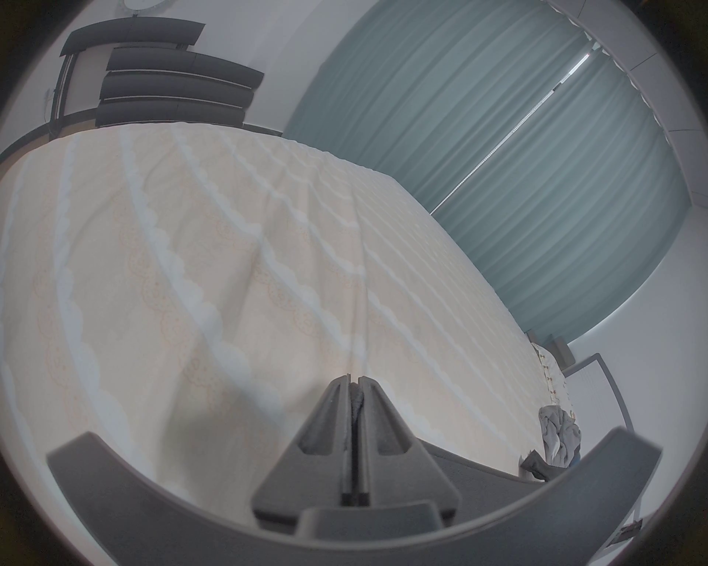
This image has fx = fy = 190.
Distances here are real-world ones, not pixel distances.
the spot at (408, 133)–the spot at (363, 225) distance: 138 cm
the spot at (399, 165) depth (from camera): 129 cm
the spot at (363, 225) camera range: 31 cm
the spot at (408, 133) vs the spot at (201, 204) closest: the spot at (201, 204)
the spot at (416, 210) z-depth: 78 cm
